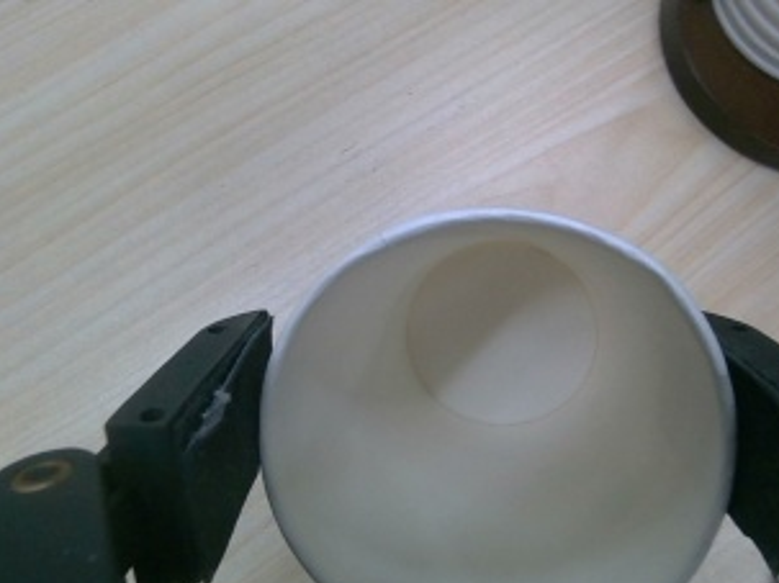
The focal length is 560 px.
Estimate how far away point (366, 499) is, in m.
0.090
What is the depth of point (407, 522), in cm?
9.1
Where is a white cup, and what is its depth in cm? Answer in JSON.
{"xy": [510, 507], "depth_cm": 9.3}
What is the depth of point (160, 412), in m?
0.065
